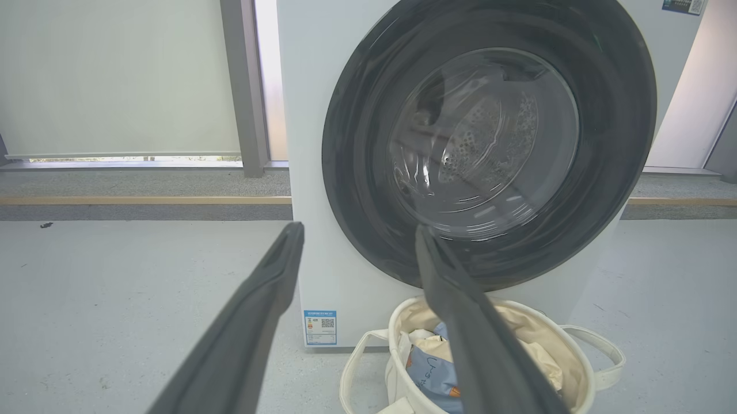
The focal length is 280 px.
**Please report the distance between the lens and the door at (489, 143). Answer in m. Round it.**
Approximately 0.46 metres.

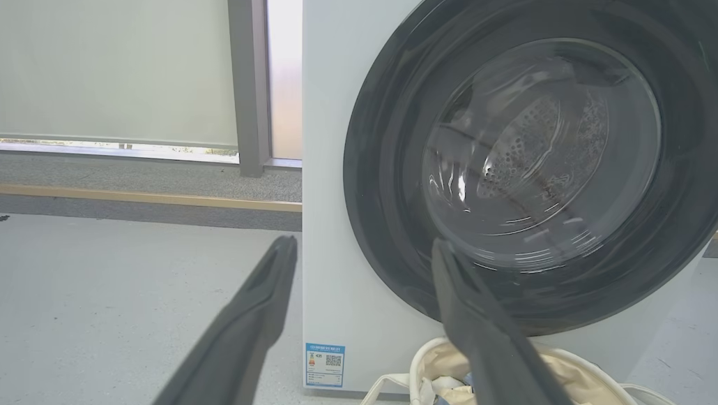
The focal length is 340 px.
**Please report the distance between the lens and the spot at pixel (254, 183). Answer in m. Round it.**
Approximately 1.27 metres.

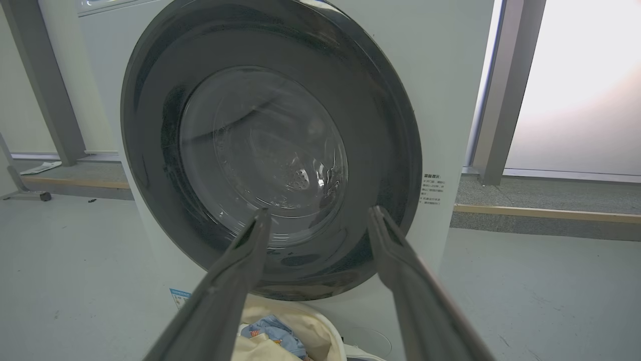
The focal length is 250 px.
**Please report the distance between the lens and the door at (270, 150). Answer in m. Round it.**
Approximately 0.42 metres.

